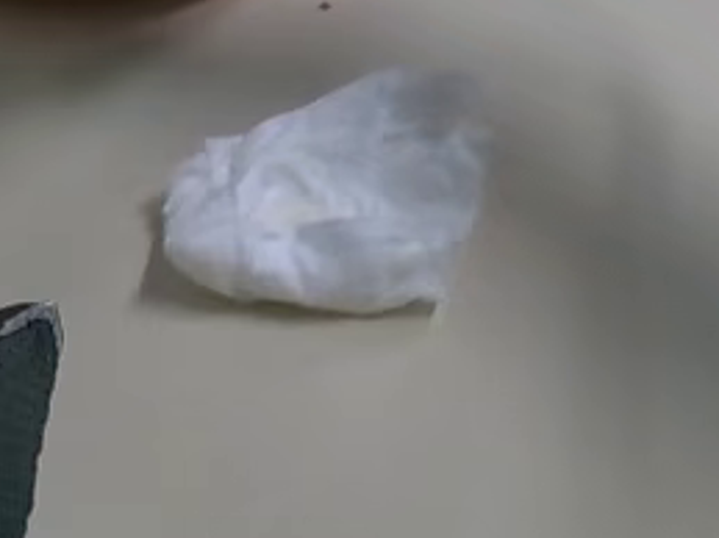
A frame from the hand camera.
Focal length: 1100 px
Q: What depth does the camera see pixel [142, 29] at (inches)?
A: I'd say 14.3 in.
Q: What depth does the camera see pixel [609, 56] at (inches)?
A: I'd say 14.0 in.
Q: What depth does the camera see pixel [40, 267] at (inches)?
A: I'd say 11.0 in.
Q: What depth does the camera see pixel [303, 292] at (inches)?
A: I'd say 10.4 in.
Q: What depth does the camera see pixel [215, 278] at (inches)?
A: I'd say 10.4 in.
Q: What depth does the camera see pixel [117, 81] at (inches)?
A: I'd say 13.4 in.
